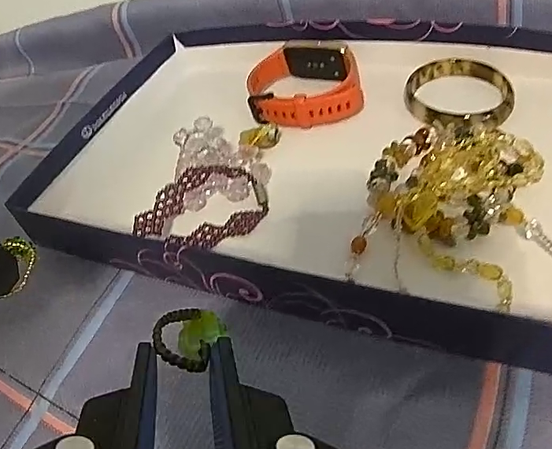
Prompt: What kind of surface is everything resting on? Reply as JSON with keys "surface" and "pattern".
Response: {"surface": "grey-blue fabric", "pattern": "striped"}

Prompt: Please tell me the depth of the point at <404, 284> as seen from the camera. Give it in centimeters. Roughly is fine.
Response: 18

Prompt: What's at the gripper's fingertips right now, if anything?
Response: a dark beaded ring with a green piece

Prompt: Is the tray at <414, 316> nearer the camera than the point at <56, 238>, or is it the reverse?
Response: tray at <414, 316>

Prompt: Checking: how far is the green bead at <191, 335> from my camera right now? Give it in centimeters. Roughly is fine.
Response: 13

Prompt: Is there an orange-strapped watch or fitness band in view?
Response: Yes, there's one with an orange strap and a dark screen.

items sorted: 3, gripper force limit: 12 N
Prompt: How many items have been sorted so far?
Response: 3 items

